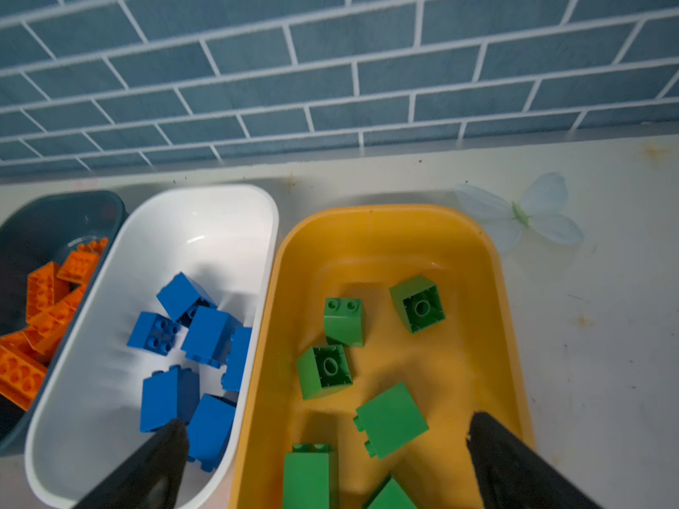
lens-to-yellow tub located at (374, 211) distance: 24.1 cm
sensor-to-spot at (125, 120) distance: 39.0 cm
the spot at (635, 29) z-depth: 27.8 cm
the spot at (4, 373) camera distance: 25.6 cm
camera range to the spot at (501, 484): 7.7 cm
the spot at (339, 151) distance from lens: 39.3 cm
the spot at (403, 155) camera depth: 35.7 cm
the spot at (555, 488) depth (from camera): 6.4 cm
